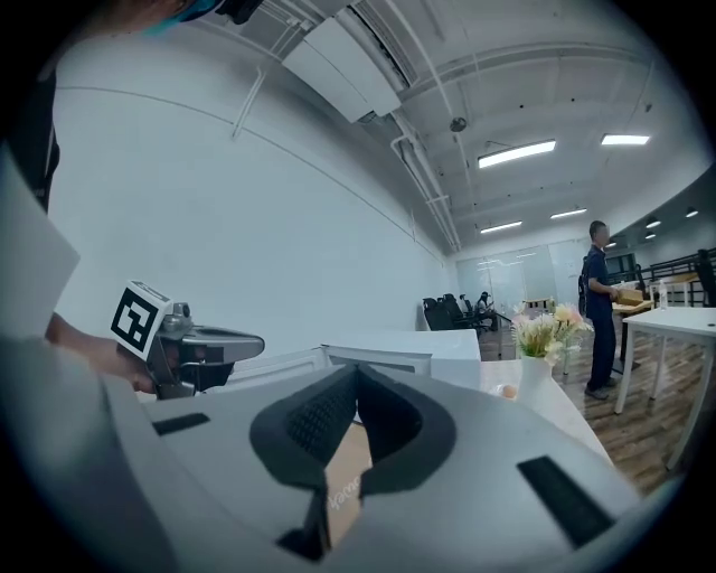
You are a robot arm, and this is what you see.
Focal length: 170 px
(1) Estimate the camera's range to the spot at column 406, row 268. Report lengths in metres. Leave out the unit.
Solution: 2.134
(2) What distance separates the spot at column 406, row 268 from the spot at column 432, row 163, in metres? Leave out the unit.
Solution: 2.249
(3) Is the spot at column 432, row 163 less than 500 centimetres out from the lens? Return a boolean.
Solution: true
